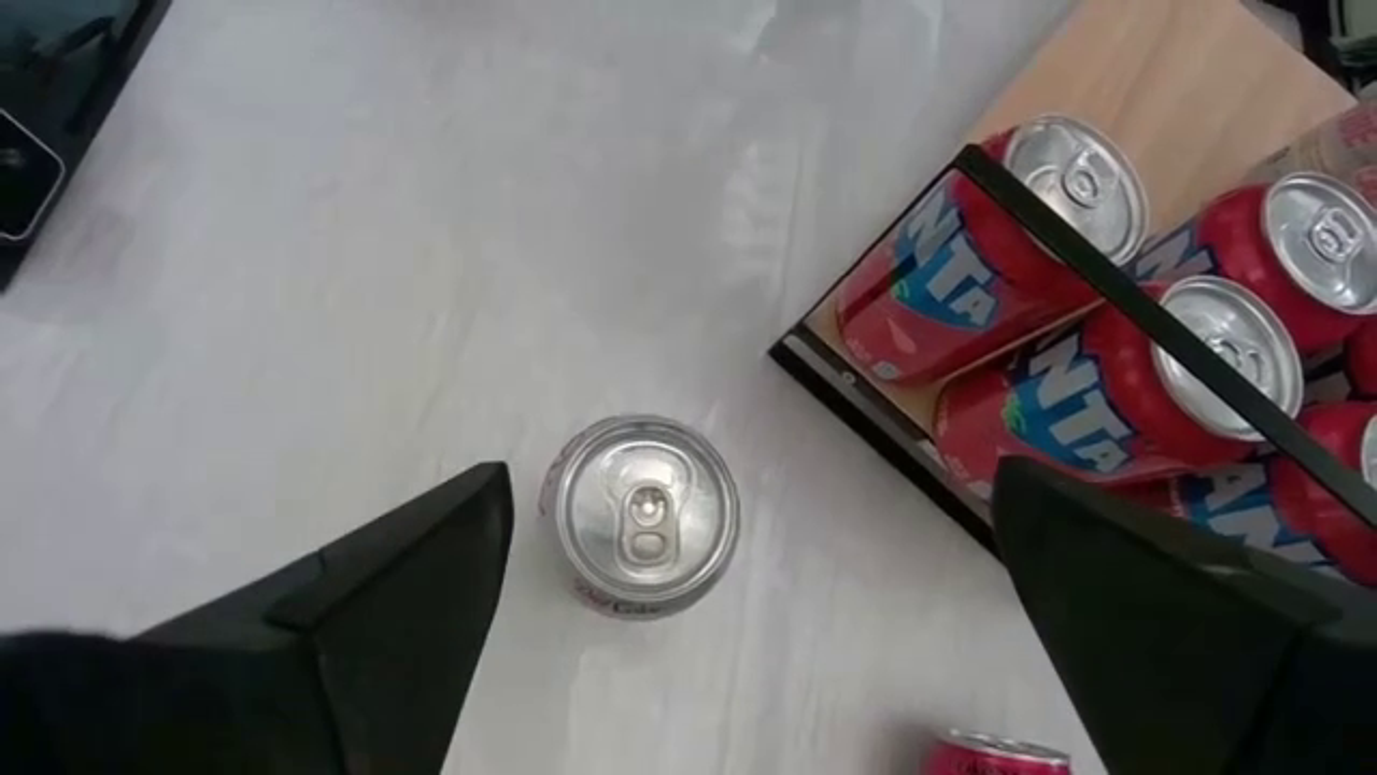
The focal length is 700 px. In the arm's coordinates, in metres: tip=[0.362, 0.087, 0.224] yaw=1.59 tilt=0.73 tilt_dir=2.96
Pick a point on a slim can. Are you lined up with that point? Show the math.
Slim can: at (954, 287)
Spot straight below the gripper: (659, 569)
Error right in the image ≈ 0.099 m
Error up in the image ≈ 0.094 m
Image right, in the arm's axes = (cos(yaw), sin(yaw)) = (cos(1.59), sin(1.59)) = (-0.019, 1.000)
Image up, in the arm's axes = (-sin(yaw), cos(yaw)) = (-1.000, -0.019)
Move = error right × image right + error up × image up = 0.099 × (-0.019, 1.000) + 0.094 × (-1.000, -0.019) = (-0.096, 0.097) m
Goal = tip + move = (0.362, 0.087) + (-0.096, 0.097) = (0.266, 0.184) m
Length of the move = √((-0.096)² + 0.097²) = 0.136 m
Lined up (within 0.02 m)? 0.136 ≥ 0.02, so no
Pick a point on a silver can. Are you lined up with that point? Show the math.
Silver can: at (637, 494)
Spot straight below the gripper: (659, 569)
Error right in the image ≈ -0.007 m
Error up in the image ≈ 0.022 m
Image right, in the arm's axes = (cos(yaw), sin(yaw)) = (cos(1.59), sin(1.59)) = (-0.019, 1.000)
Image up, in the arm's axes = (-sin(yaw), cos(yaw)) = (-1.000, -0.019)
Move = error right × image right + error up × image up = -0.007 × (-0.019, 1.000) + 0.022 × (-1.000, -0.019) = (-0.022, -0.007) m
Goal = tip + move = (0.362, 0.087) + (-0.022, -0.007) = (0.340, 0.080) m
Length of the move = √((-0.022)² + (-0.007)²) = 0.023 m
Lined up (within 0.02 m)? 0.023 ≥ 0.02, so no
